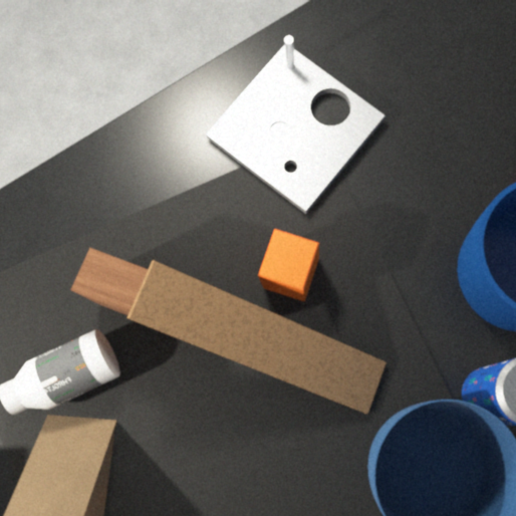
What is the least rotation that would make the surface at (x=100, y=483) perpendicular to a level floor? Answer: 0°
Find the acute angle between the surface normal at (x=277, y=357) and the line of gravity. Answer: 26°
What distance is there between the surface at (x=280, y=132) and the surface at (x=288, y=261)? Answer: 6.2in
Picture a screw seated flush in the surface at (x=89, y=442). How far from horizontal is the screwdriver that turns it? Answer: 53°
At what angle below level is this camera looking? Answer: 76°
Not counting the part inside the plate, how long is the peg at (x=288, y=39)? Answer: 2.0in
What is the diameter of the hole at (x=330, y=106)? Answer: 1.6in
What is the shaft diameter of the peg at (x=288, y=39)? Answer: 0.3in
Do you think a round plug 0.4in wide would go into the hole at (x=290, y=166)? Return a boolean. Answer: true
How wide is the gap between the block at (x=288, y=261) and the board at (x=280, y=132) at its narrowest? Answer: 1.5in
